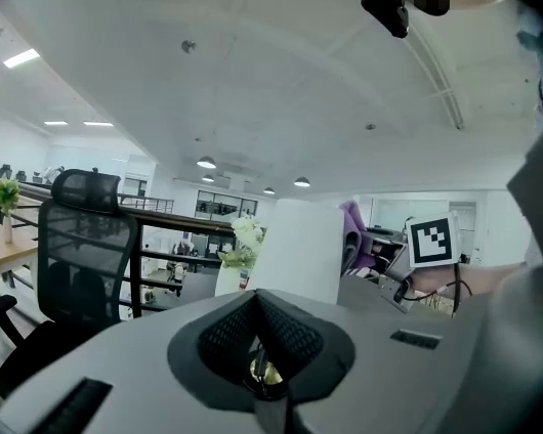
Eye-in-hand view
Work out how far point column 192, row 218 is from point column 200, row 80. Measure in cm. 312.0
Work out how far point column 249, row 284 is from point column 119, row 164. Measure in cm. 613.7
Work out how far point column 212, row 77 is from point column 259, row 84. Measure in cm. 90.5
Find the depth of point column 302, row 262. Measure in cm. 20.2
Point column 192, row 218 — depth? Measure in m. 0.751
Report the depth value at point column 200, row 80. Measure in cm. 216.3
